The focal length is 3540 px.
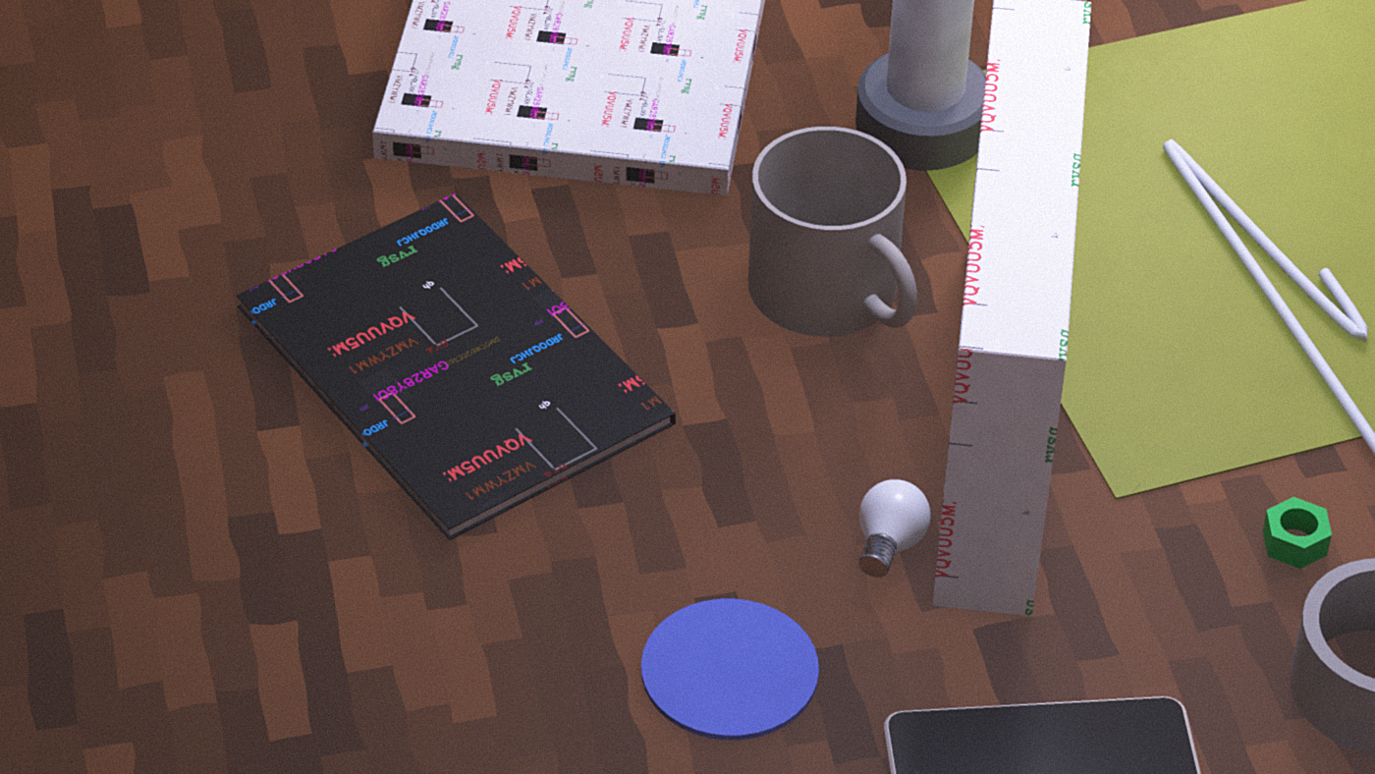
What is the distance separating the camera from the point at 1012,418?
1756 mm

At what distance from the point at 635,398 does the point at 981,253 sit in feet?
0.86

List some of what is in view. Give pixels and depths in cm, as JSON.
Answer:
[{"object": "coaster", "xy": [730, 669], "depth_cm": 182.7}, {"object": "mug", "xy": [829, 260], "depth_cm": 196.3}]

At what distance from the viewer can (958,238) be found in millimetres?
2064

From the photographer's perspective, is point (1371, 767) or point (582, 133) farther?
point (582, 133)

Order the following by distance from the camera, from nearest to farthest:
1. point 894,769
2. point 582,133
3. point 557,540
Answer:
point 894,769 < point 557,540 < point 582,133

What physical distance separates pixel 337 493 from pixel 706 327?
0.24 m

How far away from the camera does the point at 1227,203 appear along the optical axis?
207.8 cm

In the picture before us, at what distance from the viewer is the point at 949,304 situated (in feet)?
6.64

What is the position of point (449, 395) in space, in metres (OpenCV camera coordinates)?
(-0.132, 0.005, 1.954)

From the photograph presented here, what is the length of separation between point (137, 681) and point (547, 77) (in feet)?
1.62

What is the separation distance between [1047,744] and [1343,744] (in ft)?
0.50

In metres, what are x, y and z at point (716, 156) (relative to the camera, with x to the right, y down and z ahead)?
(0.017, -0.135, 2.077)

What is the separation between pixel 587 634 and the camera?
6.062 feet

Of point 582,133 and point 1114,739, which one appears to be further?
point 582,133

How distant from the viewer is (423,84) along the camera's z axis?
6.945 feet

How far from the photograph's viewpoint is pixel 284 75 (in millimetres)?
2155

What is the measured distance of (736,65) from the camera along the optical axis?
2135 mm
